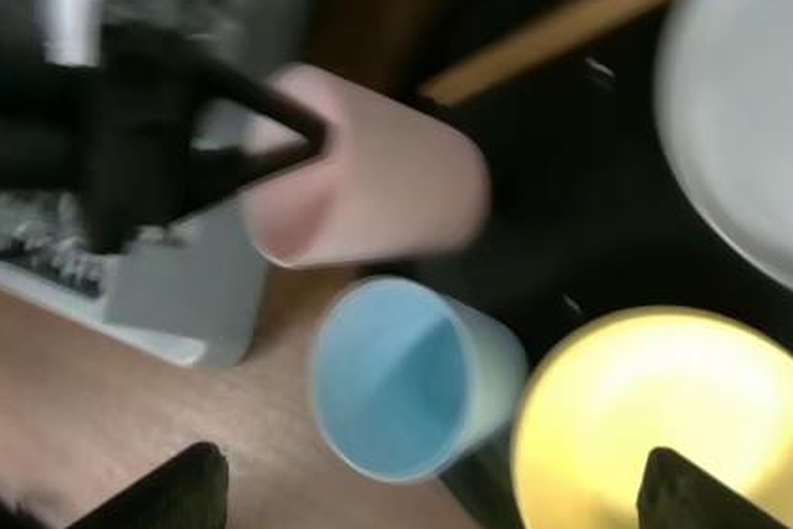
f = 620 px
Input: lateral offset of the yellow bowl at pixel (667, 376) from the gripper fingers?
a) 0.10 meters left
b) 0.10 meters right
Output: b
Input: How far sideways must you move the gripper to be aligned with the pink cup at pixel (386, 199)? A rough figure will do.
Output: 0.02 meters left
Input: The yellow bowl at pixel (667, 376): still ahead of the fingertips after they advance 0.07 meters in the direction they face?
a) No
b) Yes
Output: b
Input: Work out how far the gripper fingertips are from the light-blue cup at pixel (420, 363).
a) 0.14 meters
b) 0.20 meters
Output: b
Input: how far in front of the tool tip is the pink cup at pixel (386, 199), along the approach
a) 1.29 meters
b) 0.65 meters
c) 0.33 meters
d) 0.17 meters
Output: d
